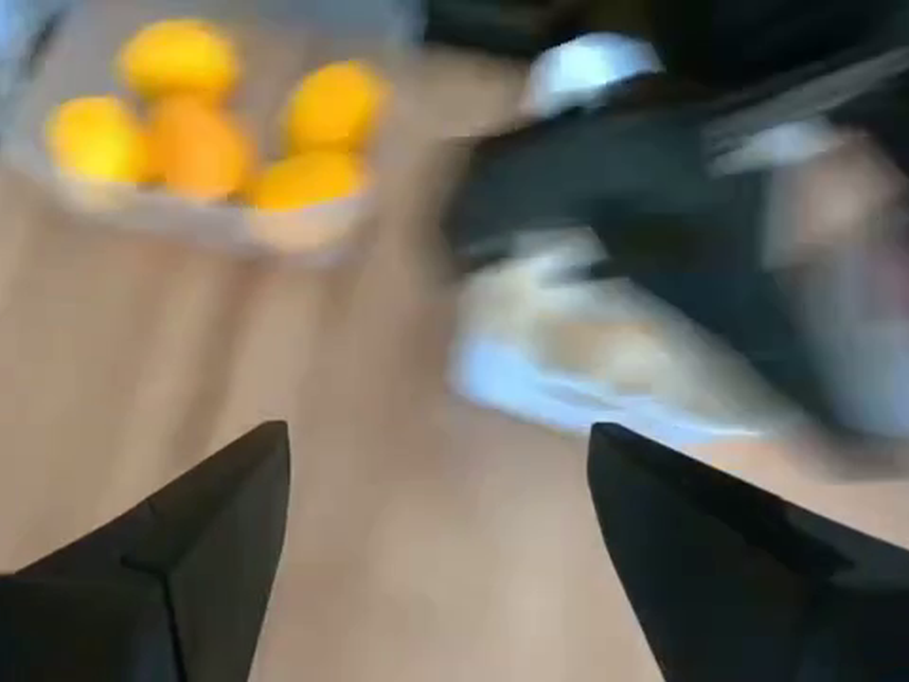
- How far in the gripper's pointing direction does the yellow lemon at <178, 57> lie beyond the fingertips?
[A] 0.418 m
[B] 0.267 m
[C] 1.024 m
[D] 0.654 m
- [B]
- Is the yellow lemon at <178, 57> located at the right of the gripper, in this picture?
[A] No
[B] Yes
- [A]
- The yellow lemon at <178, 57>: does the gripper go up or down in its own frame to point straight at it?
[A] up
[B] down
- [A]
